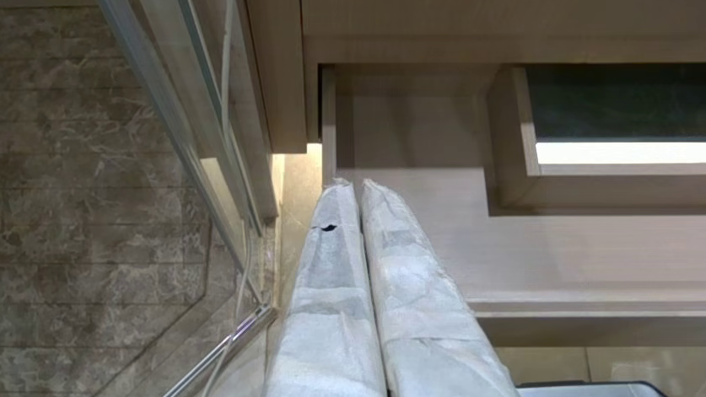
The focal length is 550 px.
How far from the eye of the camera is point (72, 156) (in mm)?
973

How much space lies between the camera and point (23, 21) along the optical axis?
1067 millimetres

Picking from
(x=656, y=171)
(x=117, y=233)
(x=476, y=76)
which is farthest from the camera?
(x=117, y=233)

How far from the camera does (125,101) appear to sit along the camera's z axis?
1023mm

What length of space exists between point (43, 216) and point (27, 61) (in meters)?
0.336

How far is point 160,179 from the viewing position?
3.197 feet

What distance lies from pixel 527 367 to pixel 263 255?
0.481m

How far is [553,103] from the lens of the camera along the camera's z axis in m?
0.902

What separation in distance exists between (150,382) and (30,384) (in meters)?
0.192

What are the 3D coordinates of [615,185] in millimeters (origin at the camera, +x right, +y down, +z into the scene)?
(332, -15, 731)

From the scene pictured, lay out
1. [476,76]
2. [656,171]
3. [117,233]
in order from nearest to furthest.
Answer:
[656,171], [476,76], [117,233]

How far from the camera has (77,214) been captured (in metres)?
0.931

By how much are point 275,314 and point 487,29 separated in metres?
0.554

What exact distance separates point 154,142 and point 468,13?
2.116 feet

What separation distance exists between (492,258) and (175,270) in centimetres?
52.2

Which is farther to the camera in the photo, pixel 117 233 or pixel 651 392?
pixel 117 233

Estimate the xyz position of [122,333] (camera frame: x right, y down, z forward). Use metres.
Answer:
(-0.384, 0.222, 0.855)

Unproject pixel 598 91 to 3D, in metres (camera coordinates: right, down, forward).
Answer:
(0.386, -0.170, 0.916)

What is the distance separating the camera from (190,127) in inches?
16.56

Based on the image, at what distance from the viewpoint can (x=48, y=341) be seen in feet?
2.743

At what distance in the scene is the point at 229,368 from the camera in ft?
2.859

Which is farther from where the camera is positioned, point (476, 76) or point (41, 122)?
point (41, 122)

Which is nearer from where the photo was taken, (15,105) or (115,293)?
(115,293)
